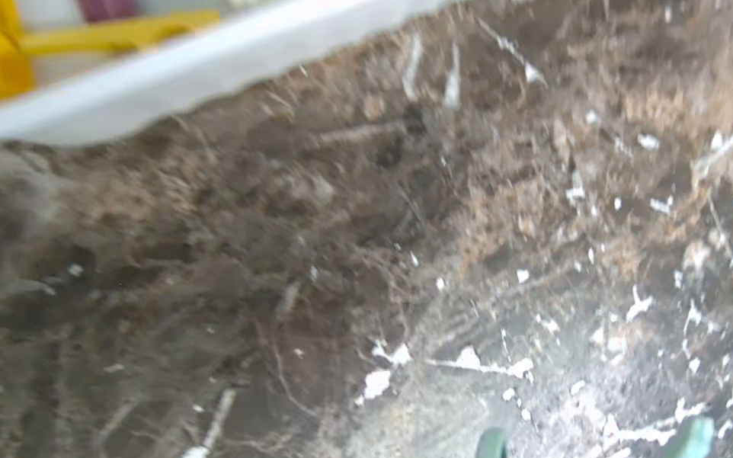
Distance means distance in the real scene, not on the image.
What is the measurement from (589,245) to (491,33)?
9.1 cm

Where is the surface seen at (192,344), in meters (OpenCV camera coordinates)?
(-0.056, 0.036, 0.193)

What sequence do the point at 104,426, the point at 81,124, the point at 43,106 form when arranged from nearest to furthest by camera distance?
the point at 43,106 → the point at 81,124 → the point at 104,426

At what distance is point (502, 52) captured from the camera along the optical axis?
201 mm

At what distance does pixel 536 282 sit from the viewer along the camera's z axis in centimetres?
19.8

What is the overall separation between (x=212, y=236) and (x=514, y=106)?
12.2cm

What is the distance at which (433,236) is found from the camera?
197 mm

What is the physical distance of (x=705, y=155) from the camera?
203 millimetres

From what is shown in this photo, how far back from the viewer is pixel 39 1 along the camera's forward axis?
0.192 meters

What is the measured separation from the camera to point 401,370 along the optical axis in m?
0.195

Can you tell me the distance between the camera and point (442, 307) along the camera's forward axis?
0.196 m

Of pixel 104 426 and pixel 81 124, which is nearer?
pixel 81 124

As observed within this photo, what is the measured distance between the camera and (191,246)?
19.4 cm

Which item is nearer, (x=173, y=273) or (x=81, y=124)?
(x=81, y=124)

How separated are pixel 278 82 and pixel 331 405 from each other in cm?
11.1

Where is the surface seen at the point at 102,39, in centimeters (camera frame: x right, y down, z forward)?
(-7.8, -5.5, 17.7)

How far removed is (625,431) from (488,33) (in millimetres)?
164

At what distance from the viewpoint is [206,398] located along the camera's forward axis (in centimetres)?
19.3

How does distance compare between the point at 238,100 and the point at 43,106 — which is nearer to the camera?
the point at 43,106

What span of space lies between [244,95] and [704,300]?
204 mm

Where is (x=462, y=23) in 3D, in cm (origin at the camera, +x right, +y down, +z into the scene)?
(3.9, -7.8, 20.0)

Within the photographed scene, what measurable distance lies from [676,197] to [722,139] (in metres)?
0.037

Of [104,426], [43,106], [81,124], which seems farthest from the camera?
[104,426]
